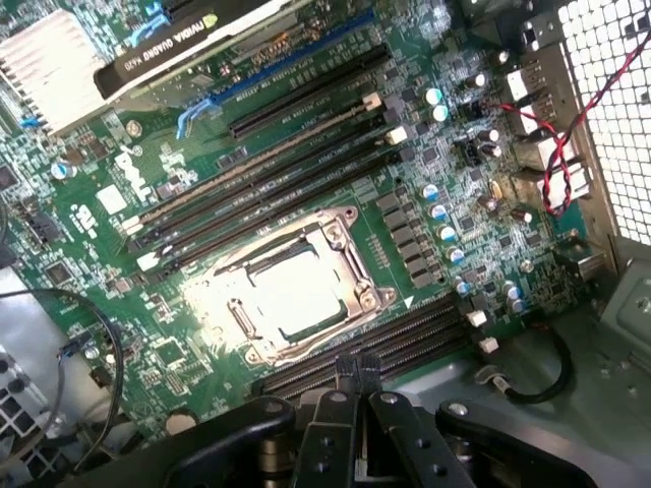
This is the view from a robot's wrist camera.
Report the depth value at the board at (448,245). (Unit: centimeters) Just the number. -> 24
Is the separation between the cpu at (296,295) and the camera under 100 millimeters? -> No.
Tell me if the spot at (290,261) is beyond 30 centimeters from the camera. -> No.
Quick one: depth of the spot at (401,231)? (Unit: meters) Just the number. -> 0.23
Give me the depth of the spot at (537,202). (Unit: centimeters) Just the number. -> 21
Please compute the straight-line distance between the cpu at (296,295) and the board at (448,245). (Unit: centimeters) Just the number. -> 9
